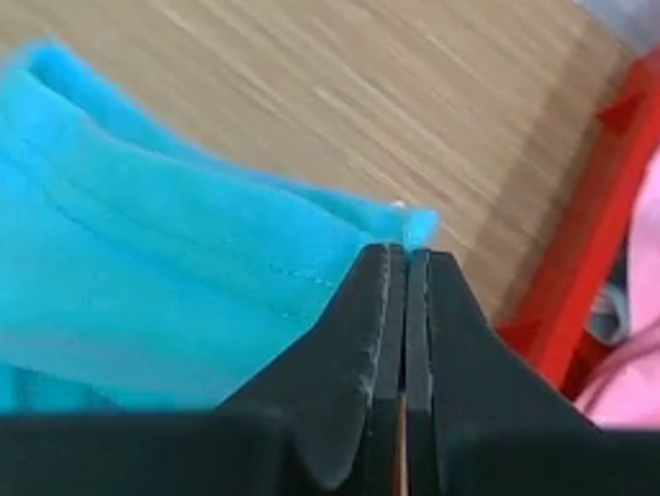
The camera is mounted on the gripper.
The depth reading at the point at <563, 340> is 16.6 inches.
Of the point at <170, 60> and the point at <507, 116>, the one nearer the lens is the point at <170, 60>.
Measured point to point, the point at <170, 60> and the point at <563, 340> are 8.4 inches apart.
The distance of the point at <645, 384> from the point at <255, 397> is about 15.9 inches.
